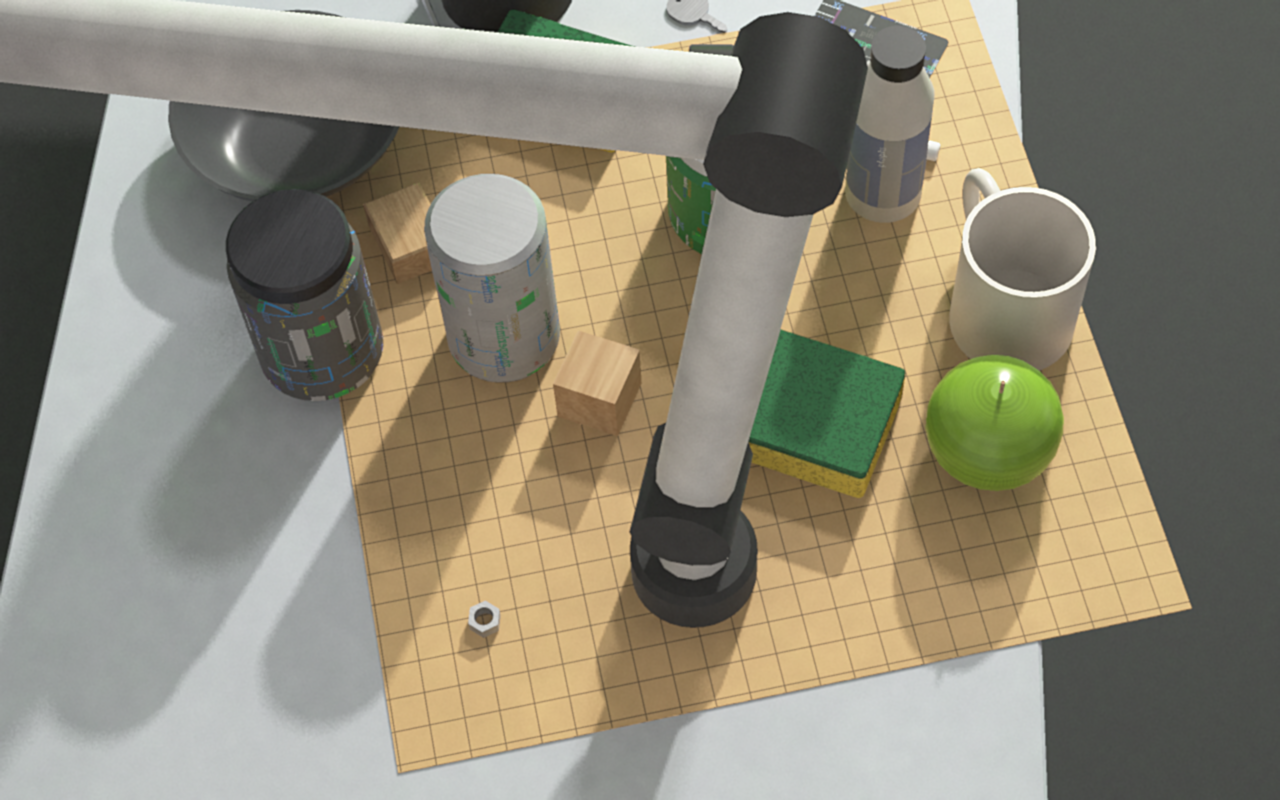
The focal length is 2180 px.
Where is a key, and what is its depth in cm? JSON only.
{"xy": [693, 13], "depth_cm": 139.5}
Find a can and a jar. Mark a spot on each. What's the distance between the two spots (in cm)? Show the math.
Can: pixel (493, 276), depth ≈ 116.5 cm
Jar: pixel (304, 294), depth ≈ 116.8 cm
Difference in the image plane ≈ 10.2 cm
Depth difference = 116.8 - 116.5 = 0.3 cm
Total distance = √(difference in the image plane² + depth difference²) = √(10.2² + 0.3²) = 10.2 cm
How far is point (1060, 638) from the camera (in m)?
2.051
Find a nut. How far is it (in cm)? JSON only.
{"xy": [483, 610], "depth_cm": 119.1}
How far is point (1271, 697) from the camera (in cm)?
201.5
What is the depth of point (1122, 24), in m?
2.411
